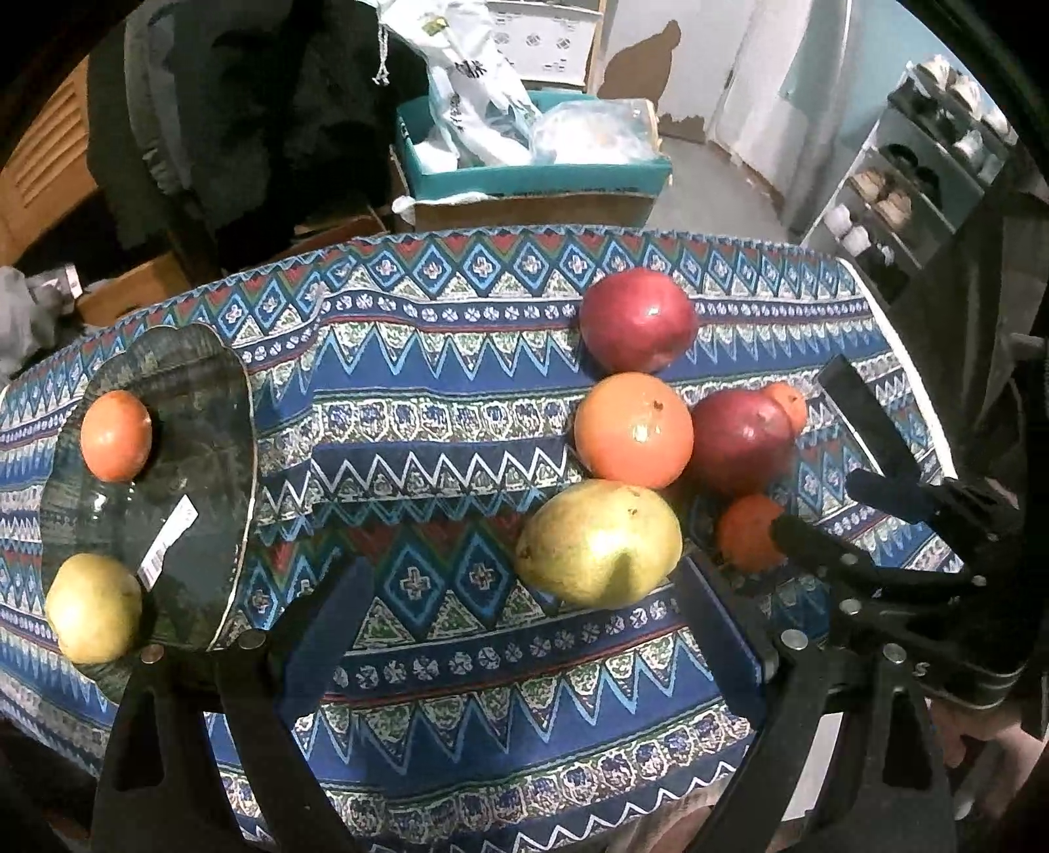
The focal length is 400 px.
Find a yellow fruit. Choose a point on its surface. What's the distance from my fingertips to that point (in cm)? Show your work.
Where the fingertips would meet: at (520, 547), depth ≈ 13.1 cm
Yellow fruit: at (602, 543), depth ≈ 15.2 cm
Forward = object depth − fingertip depth = 15.2 − 13.1 = 2.1 cm
Right of the fingertips ≈ 3.2 cm
Down from the fingertips ≈ 0.5 cm
Straight-line distance = √(forward² + right² + down²) = √(2.1² + 3.2² + 0.5²) = 3.9 cm
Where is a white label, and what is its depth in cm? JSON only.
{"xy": [183, 514], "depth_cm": 18.8}
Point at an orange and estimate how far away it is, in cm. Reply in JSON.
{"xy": [631, 422], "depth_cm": 19.1}
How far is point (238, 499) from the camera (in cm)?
19.6
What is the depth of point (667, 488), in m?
0.235
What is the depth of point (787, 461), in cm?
20.5
